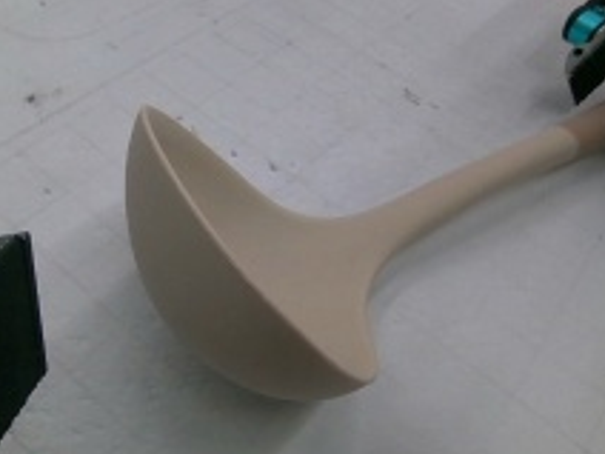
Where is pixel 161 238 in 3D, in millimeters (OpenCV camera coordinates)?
(-27, 2, 119)

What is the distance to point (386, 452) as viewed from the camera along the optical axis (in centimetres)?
16.4

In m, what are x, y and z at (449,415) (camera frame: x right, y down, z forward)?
(0.041, 0.052, 0.174)

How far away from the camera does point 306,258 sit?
0.185m

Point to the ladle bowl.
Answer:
[252,272]

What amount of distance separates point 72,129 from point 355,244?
10.6 centimetres

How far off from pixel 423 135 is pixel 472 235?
0.159ft

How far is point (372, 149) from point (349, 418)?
0.344 ft

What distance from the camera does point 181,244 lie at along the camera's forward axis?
0.114m

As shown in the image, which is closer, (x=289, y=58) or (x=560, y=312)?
(x=560, y=312)

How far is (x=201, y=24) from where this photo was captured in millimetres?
262

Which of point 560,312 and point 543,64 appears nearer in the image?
point 560,312

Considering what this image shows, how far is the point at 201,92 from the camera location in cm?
23.6

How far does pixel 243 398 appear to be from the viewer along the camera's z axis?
16.6 cm

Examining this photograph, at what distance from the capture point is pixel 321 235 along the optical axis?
0.194m

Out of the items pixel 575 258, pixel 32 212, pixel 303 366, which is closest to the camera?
pixel 303 366

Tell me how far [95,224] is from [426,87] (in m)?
0.149

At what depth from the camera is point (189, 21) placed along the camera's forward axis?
262 mm
